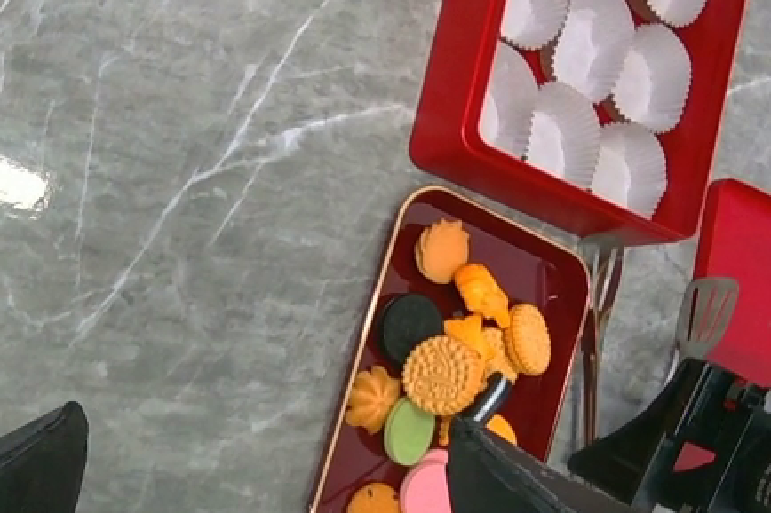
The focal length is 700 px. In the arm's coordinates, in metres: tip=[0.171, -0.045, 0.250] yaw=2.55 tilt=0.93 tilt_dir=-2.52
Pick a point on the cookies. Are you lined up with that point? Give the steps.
Cookies: pixel (445, 373)
Where the gripper would land, going straight down: (87, 364)
Offset right in the image: about 0.199 m
Offset up in the image: about -0.005 m
Image right, in the arm's axes = (cos(yaw), sin(yaw)) = (cos(2.55), sin(2.55)) = (-0.830, 0.558)
Image up, in the arm's axes = (-sin(yaw), cos(yaw)) = (-0.558, -0.830)
Move = offset right * image right + offset up * image up = 0.199 * (-0.830, 0.558) + (-0.005) * (-0.558, -0.830) = (-0.162, 0.115) m
Target = tip + move = (0.171, -0.045) + (-0.162, 0.115) = (0.009, 0.070) m
Distance to move = sqrt((-0.162)^2 + 0.115^2) = 0.199 m
Lined up (within 0.02 m)? 0.199 >= 0.02, so no
